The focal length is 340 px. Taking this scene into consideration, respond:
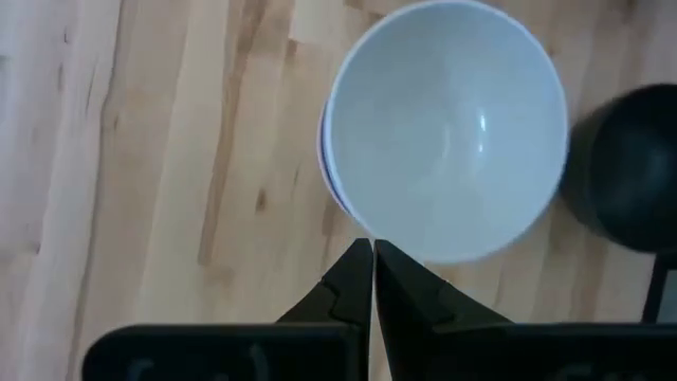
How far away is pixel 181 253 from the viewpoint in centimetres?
31.6

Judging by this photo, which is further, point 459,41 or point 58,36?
point 58,36

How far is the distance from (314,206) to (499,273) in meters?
0.209

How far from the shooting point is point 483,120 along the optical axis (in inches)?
9.62

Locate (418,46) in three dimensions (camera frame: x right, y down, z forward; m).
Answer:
(0.050, -0.096, 0.222)

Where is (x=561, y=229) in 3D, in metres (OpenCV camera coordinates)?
(0.239, 0.038, 0.369)

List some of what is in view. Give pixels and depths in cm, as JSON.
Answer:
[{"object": "white top bowl", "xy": [444, 126], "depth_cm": 25.5}]

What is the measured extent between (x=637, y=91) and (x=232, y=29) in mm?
363

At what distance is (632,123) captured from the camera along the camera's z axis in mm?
343

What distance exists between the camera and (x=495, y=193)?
22.9cm

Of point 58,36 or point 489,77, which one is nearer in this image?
point 489,77

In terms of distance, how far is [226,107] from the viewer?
12.33 inches

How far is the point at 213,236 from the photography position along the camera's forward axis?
31.9 centimetres

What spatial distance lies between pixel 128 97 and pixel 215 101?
0.074 m

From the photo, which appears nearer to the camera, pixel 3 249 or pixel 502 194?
pixel 502 194

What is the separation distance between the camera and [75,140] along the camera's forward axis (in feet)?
0.973

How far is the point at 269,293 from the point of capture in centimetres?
32.9

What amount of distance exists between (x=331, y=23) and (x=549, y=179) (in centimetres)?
23.4
